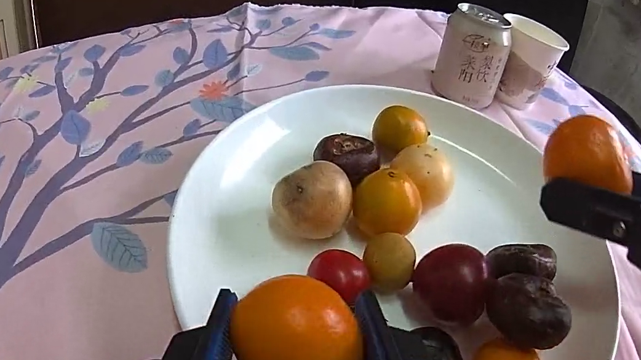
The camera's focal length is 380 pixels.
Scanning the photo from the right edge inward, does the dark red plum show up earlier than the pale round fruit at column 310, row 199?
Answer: Yes
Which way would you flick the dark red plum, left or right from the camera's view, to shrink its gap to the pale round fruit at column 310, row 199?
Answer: Left
